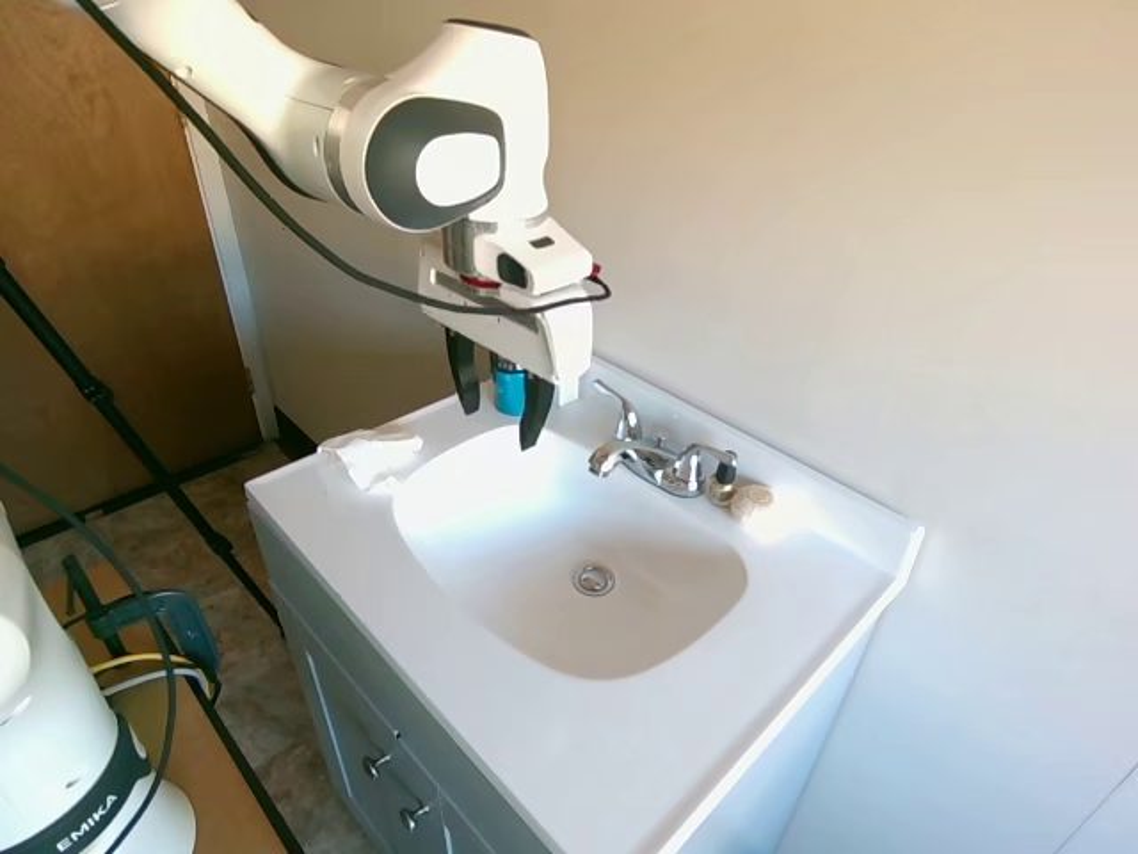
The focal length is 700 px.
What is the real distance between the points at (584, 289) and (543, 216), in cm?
6.6
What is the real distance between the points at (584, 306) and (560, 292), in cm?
2.3
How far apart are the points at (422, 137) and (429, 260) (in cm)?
20.9
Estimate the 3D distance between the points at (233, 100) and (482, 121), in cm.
16.4
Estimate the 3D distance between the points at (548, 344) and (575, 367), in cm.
3.0
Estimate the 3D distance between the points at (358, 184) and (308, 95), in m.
0.083
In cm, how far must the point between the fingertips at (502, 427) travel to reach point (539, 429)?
5.5
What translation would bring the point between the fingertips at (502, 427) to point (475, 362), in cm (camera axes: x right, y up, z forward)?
-2.5, 6.5, -0.7
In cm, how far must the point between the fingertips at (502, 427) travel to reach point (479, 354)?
7.5
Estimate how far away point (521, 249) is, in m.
0.535
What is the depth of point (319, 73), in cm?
48.5
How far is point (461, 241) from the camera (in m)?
0.548
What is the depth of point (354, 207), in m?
0.482
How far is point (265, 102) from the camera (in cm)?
47.4
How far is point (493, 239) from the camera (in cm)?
53.7
